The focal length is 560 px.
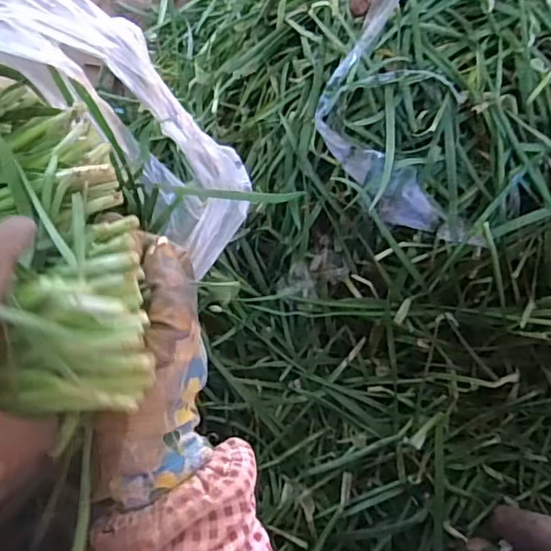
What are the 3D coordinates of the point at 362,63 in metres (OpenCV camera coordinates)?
(0.087, -0.212, 0.548)

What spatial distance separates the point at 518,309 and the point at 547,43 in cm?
26.7

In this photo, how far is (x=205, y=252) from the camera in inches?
16.79

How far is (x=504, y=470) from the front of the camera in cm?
69.8

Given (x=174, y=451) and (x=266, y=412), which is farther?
(x=266, y=412)

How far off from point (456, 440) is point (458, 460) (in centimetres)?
2.2

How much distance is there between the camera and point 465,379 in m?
0.641

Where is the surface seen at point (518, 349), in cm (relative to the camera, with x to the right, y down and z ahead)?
(27.6, 8.2, 66.1)

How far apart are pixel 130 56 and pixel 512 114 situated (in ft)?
1.214

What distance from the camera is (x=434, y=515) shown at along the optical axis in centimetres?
64.8

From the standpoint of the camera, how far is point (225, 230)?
0.437 meters

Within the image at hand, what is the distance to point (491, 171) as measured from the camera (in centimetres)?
55.5

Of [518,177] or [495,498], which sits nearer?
[518,177]

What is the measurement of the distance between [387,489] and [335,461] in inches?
2.51

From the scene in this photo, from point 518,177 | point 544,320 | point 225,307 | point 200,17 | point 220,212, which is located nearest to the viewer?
point 220,212

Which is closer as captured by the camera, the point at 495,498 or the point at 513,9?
the point at 513,9

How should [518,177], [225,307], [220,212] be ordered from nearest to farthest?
[220,212]
[518,177]
[225,307]

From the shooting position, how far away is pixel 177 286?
306 millimetres

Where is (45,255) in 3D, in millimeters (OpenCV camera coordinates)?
(-136, -12, 323)

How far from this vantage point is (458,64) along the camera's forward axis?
1.784 feet

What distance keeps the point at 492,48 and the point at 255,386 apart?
1.461 feet

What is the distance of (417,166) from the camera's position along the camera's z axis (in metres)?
0.545

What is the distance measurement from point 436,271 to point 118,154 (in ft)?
1.145
